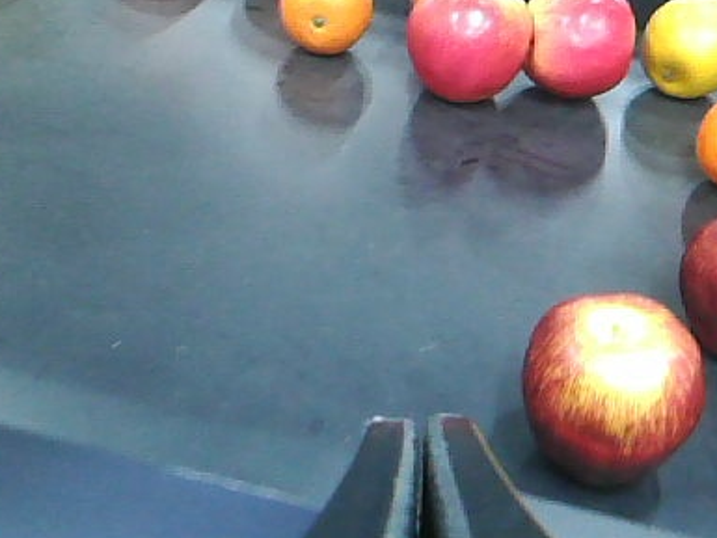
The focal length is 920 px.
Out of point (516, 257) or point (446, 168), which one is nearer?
point (516, 257)

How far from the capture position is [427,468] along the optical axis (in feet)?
0.34

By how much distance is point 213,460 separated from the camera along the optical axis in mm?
319

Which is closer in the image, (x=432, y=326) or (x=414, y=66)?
(x=432, y=326)

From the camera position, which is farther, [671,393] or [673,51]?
[673,51]

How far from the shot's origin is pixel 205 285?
0.51m

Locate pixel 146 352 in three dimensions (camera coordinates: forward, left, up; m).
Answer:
(0.462, 0.104, -0.041)

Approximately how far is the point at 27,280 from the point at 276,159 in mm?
191

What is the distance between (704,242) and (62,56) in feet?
1.63

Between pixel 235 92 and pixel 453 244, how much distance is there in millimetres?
238

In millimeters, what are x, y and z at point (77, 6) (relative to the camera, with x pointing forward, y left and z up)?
(800, 238, 223)

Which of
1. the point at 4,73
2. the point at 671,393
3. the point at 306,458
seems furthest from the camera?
the point at 4,73

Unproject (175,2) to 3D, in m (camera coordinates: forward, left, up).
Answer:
(0.830, 0.162, 0.237)

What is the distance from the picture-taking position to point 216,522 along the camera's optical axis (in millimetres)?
326

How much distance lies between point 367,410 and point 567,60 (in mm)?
372

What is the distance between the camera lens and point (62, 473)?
1.094 feet

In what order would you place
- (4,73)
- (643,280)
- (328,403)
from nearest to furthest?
(328,403) < (643,280) < (4,73)

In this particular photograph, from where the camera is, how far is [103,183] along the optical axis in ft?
1.91

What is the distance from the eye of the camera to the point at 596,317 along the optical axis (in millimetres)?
388

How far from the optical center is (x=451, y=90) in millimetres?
695

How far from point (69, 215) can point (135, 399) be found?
162 millimetres

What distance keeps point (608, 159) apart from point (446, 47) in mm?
145

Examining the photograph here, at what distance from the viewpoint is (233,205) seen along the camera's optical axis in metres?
0.57
